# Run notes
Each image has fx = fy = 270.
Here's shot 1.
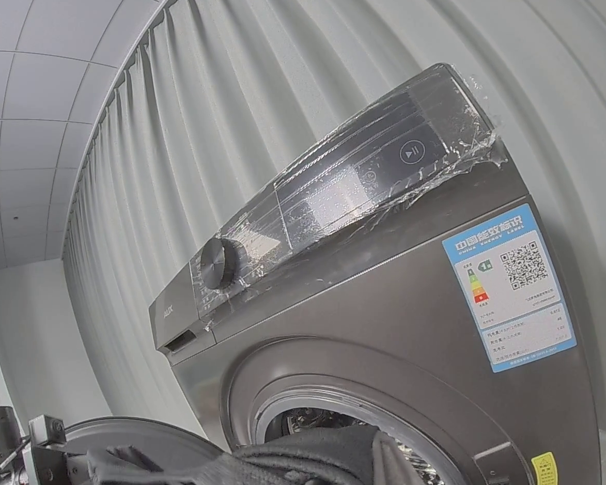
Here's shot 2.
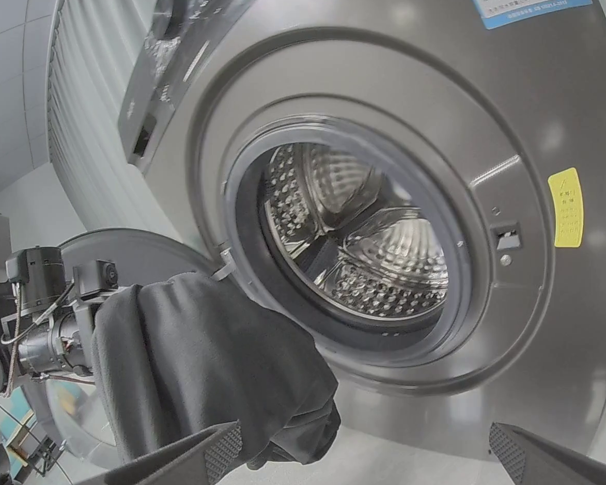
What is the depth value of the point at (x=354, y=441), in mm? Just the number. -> 532
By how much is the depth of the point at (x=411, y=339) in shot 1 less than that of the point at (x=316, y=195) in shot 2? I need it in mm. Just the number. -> 459
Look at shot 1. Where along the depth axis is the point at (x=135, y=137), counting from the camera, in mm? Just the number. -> 1611
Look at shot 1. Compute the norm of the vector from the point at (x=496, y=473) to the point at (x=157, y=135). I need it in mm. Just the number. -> 1822
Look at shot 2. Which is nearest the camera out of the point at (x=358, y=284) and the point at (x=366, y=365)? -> point at (x=366, y=365)
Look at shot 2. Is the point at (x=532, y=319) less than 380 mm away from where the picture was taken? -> yes
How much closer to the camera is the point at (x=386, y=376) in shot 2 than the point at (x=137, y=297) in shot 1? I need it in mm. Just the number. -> 1319
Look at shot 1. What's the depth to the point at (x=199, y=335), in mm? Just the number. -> 372
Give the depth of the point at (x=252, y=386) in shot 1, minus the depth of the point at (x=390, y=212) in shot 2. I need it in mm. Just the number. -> -209
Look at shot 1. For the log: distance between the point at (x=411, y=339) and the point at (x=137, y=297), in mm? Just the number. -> 1923
